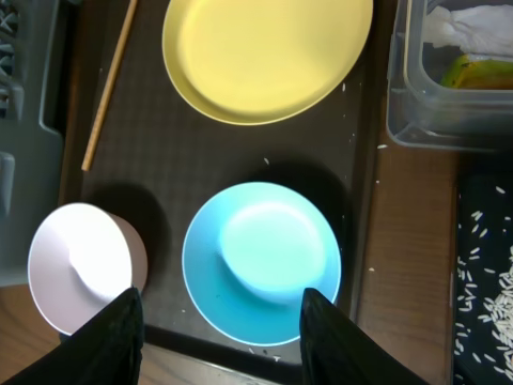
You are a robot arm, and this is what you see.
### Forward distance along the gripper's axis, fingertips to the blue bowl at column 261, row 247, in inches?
Measured along the approach axis, the fingertips are short of the blue bowl at column 261, row 247 by 7.2 inches.

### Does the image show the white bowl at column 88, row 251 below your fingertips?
No.

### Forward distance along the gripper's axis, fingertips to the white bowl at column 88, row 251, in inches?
Measured along the approach axis, the fingertips are short of the white bowl at column 88, row 251 by 9.0 inches.

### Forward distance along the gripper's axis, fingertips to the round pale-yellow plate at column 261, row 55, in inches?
Measured along the approach axis, the fingertips are short of the round pale-yellow plate at column 261, row 55 by 10.5 inches.

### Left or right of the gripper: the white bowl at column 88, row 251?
For alignment with the white bowl at column 88, row 251, the direction of travel is left.

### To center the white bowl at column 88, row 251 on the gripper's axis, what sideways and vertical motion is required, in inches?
The in-plane displacement from the gripper axis to the white bowl at column 88, row 251 amounts to 5.3 inches to the left and 5.3 inches down.

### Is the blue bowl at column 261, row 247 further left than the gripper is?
No

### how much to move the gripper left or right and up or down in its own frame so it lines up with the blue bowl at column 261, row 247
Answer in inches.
The in-plane displacement from the gripper axis to the blue bowl at column 261, row 247 amounts to 1.5 inches to the right and 3.9 inches down.

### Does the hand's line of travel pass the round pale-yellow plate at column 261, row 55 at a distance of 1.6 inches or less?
No

